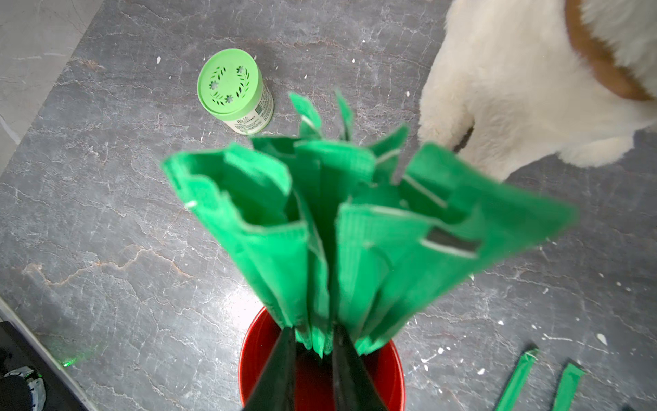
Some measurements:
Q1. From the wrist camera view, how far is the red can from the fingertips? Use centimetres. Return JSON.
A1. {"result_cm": 6.5}

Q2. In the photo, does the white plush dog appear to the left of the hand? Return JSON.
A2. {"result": false}

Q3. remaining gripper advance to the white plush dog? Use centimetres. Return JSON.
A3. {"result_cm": 9.5}

